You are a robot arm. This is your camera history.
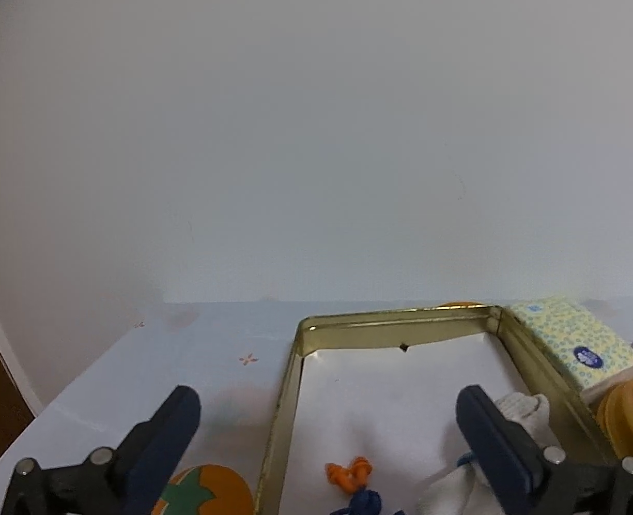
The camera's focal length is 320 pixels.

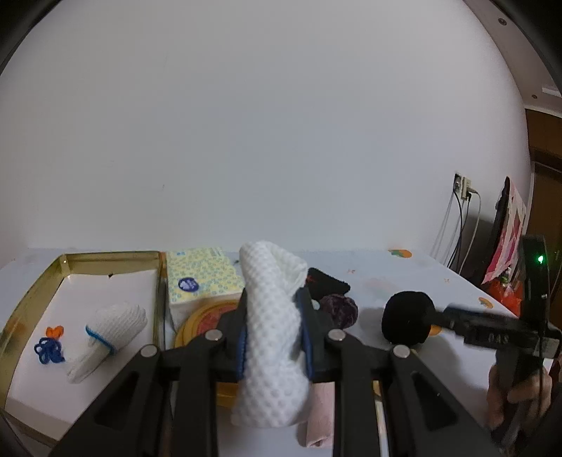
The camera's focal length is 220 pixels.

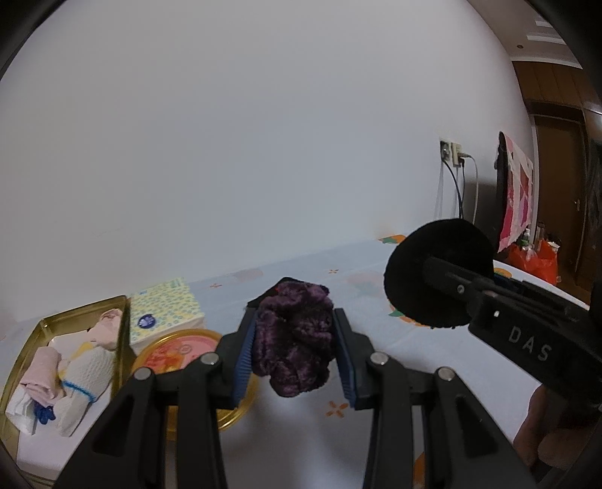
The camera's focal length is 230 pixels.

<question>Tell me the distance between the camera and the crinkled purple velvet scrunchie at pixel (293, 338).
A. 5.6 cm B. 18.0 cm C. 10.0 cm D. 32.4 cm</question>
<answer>C. 10.0 cm</answer>
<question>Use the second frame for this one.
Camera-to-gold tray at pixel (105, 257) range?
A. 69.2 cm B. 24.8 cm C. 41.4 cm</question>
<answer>B. 24.8 cm</answer>
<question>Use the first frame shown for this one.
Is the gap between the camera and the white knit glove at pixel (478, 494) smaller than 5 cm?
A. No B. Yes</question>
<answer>A. No</answer>
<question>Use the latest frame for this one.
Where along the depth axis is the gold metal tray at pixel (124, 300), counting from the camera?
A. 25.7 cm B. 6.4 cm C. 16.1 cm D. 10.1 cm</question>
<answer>A. 25.7 cm</answer>
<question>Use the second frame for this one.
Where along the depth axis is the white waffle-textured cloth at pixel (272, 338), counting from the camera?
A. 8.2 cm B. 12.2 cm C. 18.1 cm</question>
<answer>A. 8.2 cm</answer>
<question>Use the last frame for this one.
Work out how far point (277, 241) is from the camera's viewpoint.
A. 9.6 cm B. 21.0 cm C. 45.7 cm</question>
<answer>C. 45.7 cm</answer>
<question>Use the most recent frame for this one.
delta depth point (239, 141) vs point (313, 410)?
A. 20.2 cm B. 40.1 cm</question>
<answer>A. 20.2 cm</answer>
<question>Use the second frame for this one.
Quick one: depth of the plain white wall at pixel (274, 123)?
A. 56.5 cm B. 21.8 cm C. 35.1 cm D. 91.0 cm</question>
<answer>C. 35.1 cm</answer>
